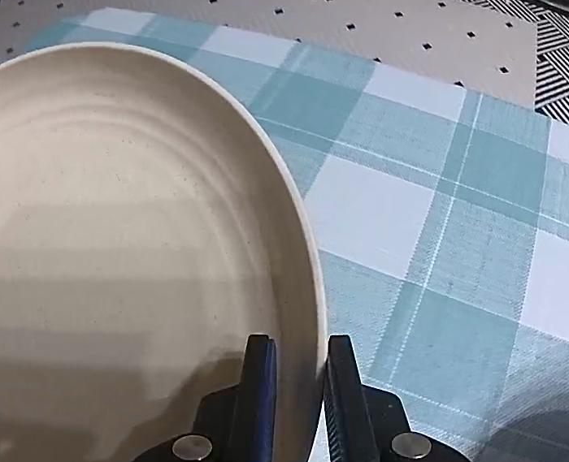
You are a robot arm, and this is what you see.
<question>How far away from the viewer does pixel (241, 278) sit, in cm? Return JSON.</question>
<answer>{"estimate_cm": 17}</answer>
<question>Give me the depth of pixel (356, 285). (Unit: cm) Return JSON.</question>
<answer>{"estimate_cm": 31}</answer>
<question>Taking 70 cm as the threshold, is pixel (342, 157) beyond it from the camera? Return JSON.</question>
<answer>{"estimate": false}</answer>
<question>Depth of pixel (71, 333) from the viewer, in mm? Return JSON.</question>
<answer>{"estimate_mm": 172}</answer>
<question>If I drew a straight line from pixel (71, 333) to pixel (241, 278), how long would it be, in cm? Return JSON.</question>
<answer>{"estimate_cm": 7}</answer>
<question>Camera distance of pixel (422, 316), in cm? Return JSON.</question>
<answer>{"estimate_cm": 30}</answer>
